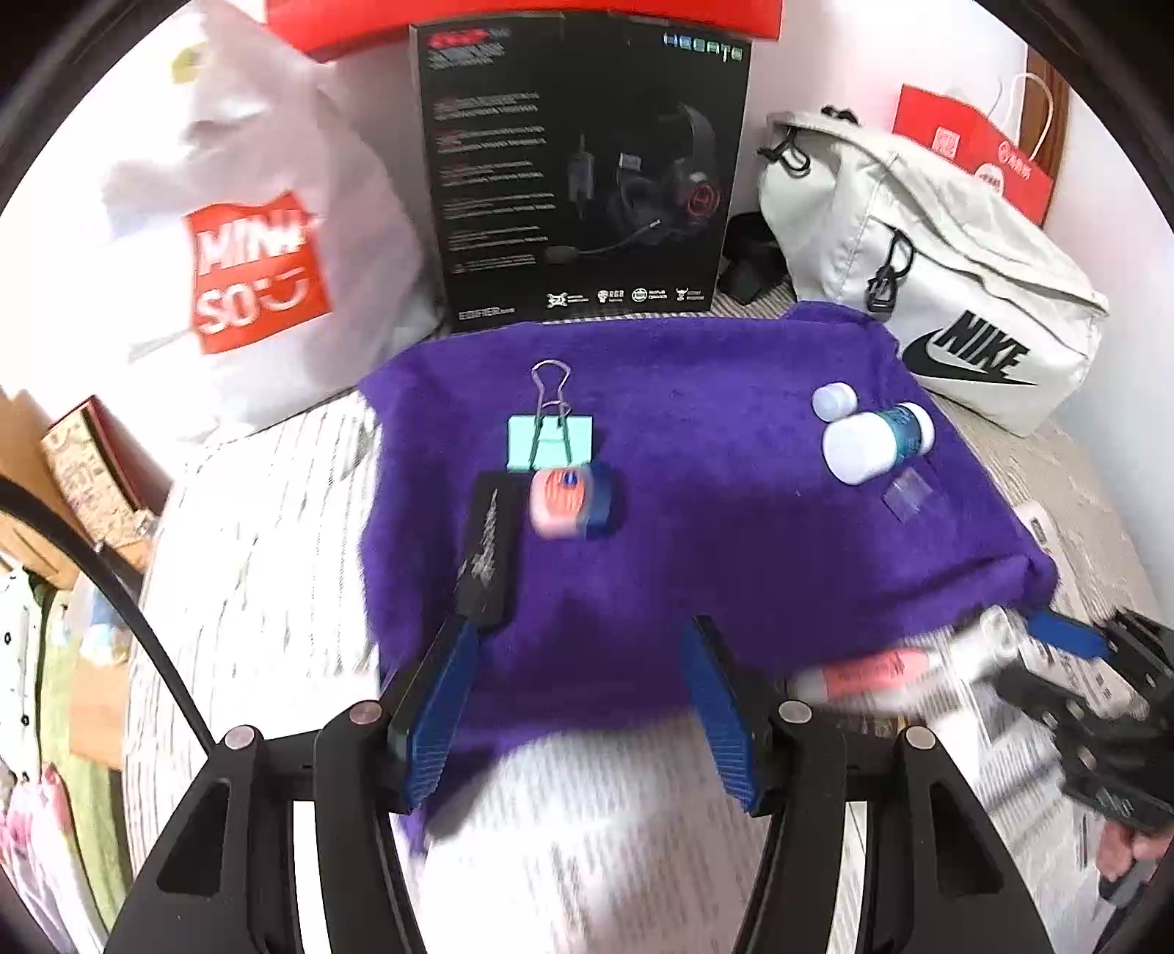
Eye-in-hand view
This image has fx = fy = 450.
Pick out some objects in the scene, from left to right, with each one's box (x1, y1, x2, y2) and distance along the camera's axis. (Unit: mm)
1. purple towel: [361, 303, 1057, 765]; 212 mm
2. teal binder clip: [507, 359, 593, 471]; 220 mm
3. white bottle cap: [812, 382, 858, 423]; 242 mm
4. white pill bottle: [823, 402, 935, 485]; 203 mm
5. white bottle cap: [823, 413, 897, 485]; 205 mm

